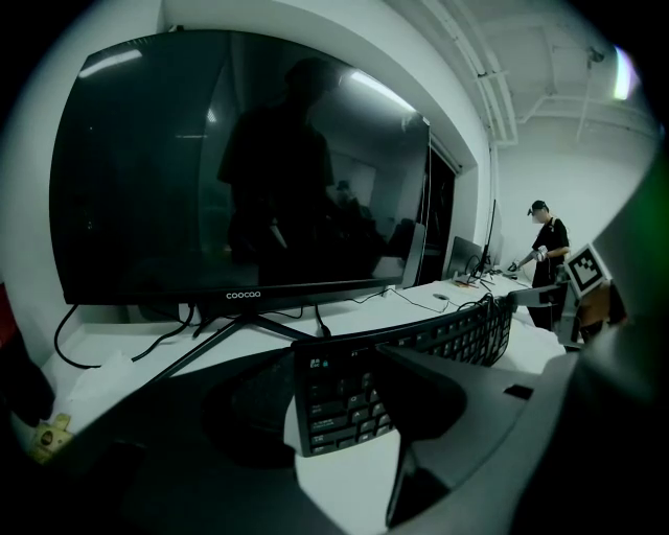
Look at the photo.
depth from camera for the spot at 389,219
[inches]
The camera is 10.3 inches from the spot at 389,219.
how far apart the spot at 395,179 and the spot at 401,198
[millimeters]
About 37 millimeters.
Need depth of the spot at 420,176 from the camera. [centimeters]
26.3 centimeters or so.
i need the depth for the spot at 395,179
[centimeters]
Looks like 23.9 centimeters.
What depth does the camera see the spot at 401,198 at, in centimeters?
About 25.9 centimeters.
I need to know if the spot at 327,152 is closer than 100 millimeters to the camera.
Nope.
